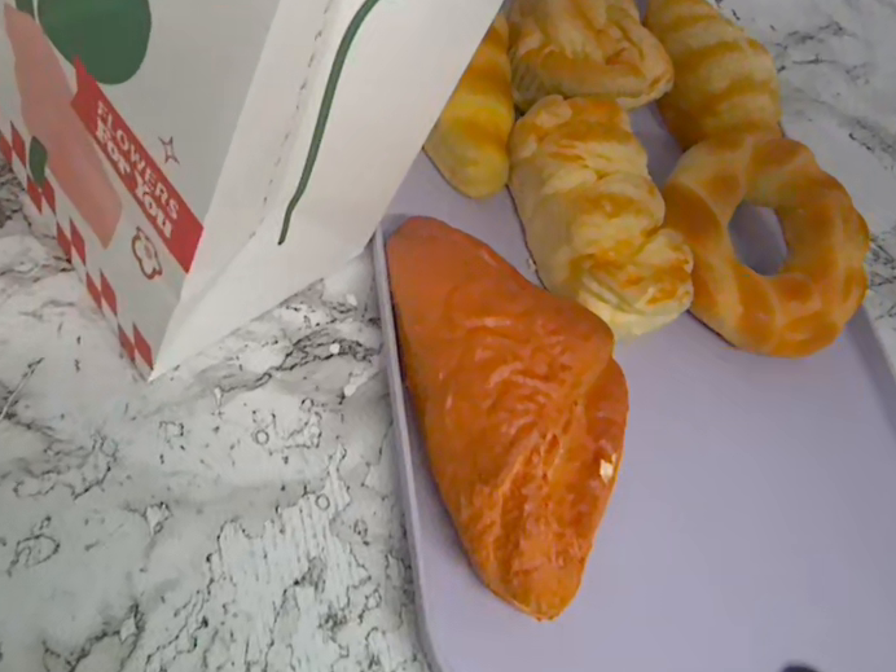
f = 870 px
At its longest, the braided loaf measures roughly 0.112m.
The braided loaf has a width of 0.059m.
